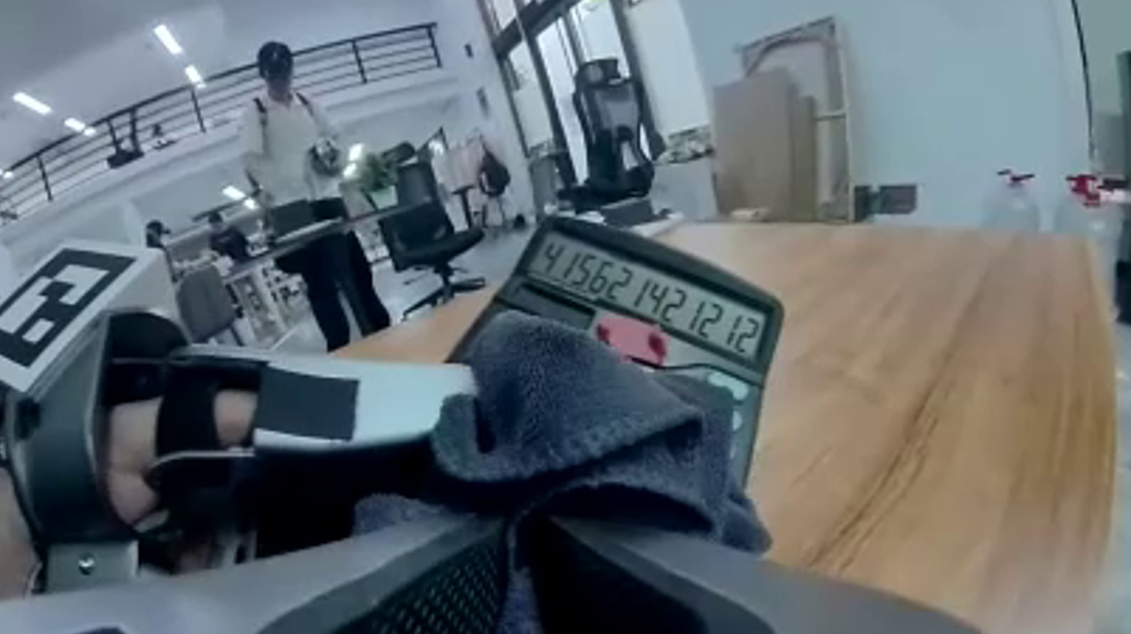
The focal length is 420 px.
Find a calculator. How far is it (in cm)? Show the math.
Pixel: (652, 300)
Edge pixels: (506, 279), (763, 387)
Size in the image = √((763 - 506)² + (387 - 279)²) = 279 px
True size ≈ 11.7 cm
Distance = focal length · true size / size in the image = 420 · 11.7 / 279 = 17.6 cm
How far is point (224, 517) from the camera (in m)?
0.106
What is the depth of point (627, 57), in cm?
370.8
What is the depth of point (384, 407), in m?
0.115
